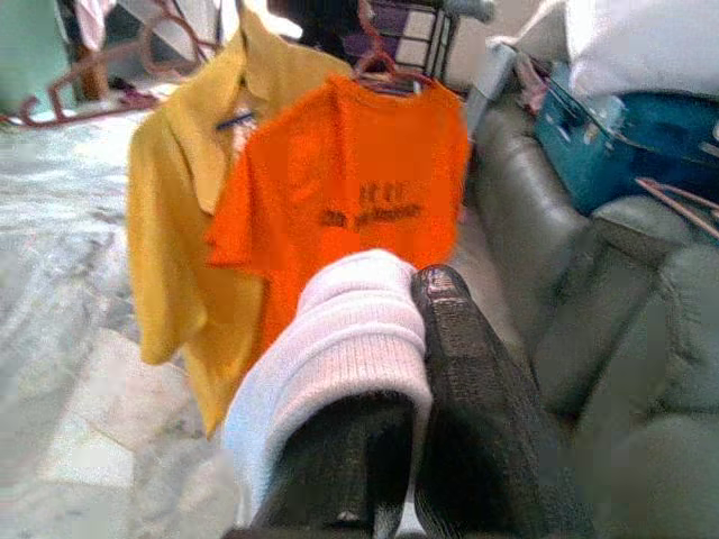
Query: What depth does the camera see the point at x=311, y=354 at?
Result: 6.8 centimetres
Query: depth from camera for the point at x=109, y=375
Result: 105.7 centimetres
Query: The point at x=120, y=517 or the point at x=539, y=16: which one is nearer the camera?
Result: the point at x=120, y=517
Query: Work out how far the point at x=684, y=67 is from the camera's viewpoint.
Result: 85.9 centimetres
